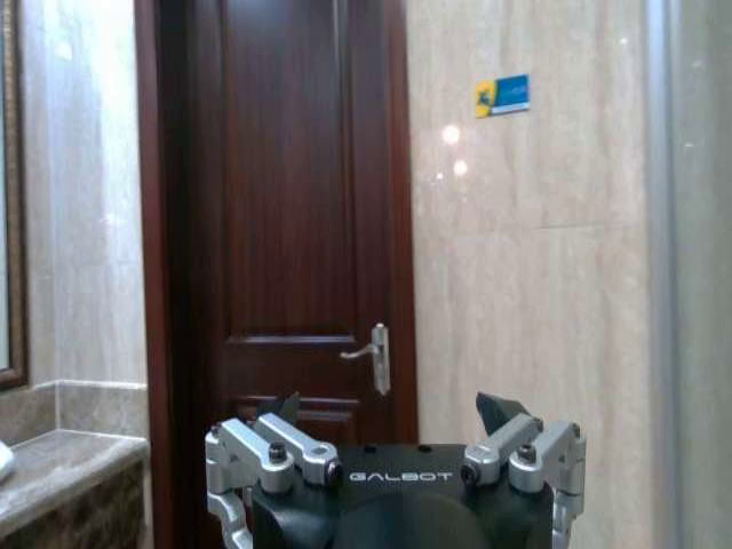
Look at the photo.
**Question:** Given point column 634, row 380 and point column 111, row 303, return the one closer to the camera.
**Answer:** I'd say point column 634, row 380.

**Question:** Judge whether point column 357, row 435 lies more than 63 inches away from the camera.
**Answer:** No

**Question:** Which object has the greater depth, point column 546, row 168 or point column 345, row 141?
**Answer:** Point column 345, row 141 is more distant.

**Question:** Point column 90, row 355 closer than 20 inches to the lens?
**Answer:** No

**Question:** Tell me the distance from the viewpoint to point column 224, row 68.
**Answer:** 45 inches, roughly.

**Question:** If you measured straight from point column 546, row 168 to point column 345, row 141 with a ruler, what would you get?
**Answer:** The distance is about 21 inches.

